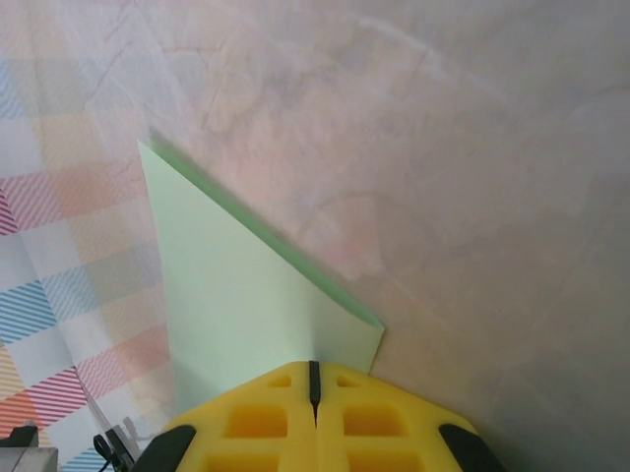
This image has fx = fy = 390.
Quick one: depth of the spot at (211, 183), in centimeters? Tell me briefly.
From the viewpoint of this photo, the spot at (211, 183) is 10.3 cm away.

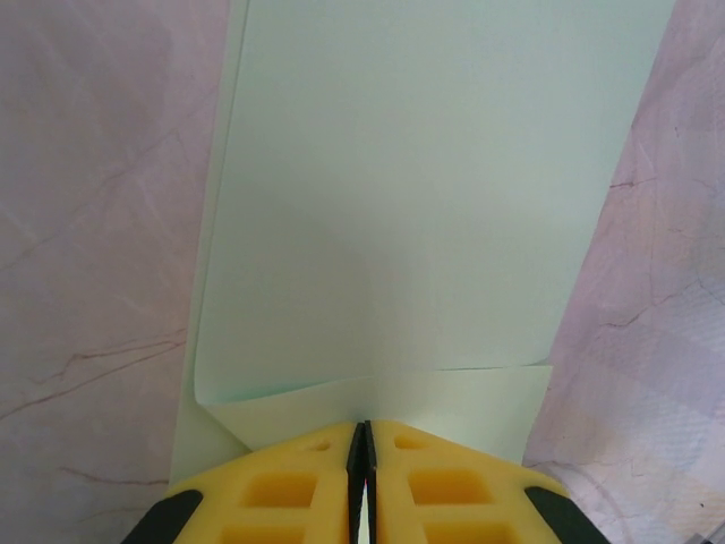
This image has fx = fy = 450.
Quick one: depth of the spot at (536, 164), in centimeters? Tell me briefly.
From the viewpoint of this photo, the spot at (536, 164) is 9.7 cm away.

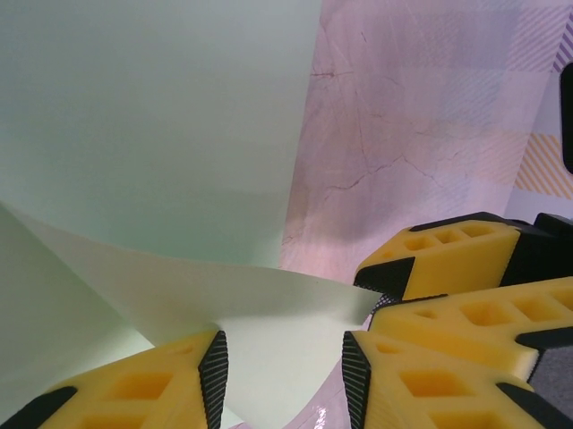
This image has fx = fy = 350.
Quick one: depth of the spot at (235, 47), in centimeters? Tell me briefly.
From the viewpoint of this photo, the spot at (235, 47) is 9.5 cm away.

